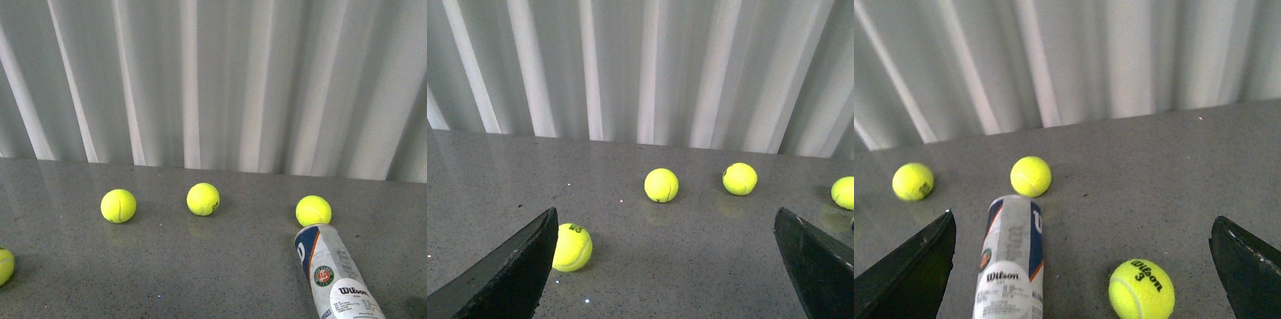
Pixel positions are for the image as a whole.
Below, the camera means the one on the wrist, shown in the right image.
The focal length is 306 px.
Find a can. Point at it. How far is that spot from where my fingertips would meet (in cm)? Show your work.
Where the fingertips would meet: at (1077, 223), depth ≈ 10.0 cm
Can: at (1011, 266), depth ≈ 33.0 cm
Forward = object depth − fingertip depth = 33.0 − 10.0 = 23.0 cm
Right of the fingertips ≈ -5.3 cm
Down from the fingertips ≈ 9.9 cm
Total distance = √(forward² + right² + down²) = √(23.0² + (-5.3)² + 9.9²) = 25.6 cm
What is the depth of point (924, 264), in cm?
7.9
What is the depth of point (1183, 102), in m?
0.668
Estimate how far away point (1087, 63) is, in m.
0.614
